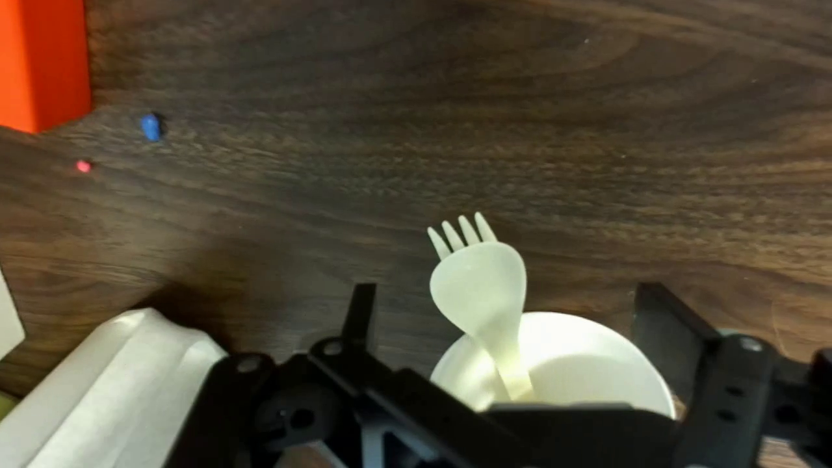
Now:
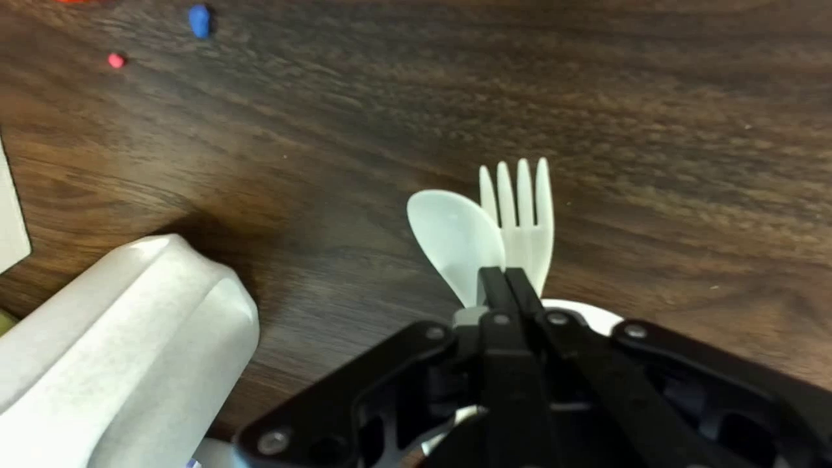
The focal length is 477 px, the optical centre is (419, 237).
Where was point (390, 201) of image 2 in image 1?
[338, 253]
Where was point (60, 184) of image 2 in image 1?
[46, 274]
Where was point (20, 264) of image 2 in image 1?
[17, 349]
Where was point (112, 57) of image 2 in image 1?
[80, 163]
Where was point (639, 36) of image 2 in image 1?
[516, 96]
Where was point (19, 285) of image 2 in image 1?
[17, 367]
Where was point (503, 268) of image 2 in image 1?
moved
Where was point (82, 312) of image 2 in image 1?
[74, 389]
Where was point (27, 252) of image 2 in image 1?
[22, 337]
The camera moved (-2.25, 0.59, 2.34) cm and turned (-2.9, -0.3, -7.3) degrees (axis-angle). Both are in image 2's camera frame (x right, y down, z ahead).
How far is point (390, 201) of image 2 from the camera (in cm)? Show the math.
Match in image 1: (338, 253)
Lens distortion: small
Without the rotation = (338, 253) rotated by (2.9, 0.3, 7.3) degrees = (341, 219)
Shift in x = 341 − 390 = -49 px
Pixels from centre = 341 − 419 = -78 px
Depth = (focal length × move right − pixels from centre × move ahead) / shift = (477 × (-2.25) − (-78) × 2.34) / (-49) = (-1073.25 − (-182.52)) / (-49) = -890.73 / (-49) = 18.2 cm
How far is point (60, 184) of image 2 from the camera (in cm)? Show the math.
Match in image 1: (46, 274)
Lens distortion: small
Without the rotation = (46, 274) rotated by (2.9, 0.3, 7.3) degrees = (50, 202)
Shift in y = 202 − 184 = 18 px
Pixels from centre = 202 − 237 = -35 px
Depth = (focal length × move down − pixels from centre × move ahead) / shift = (477 × 0.59 − (-35) × 2.34) / 18 = (281.43 − (-81.9)) / 18 = 363.33 / 18 = 20.2 cm
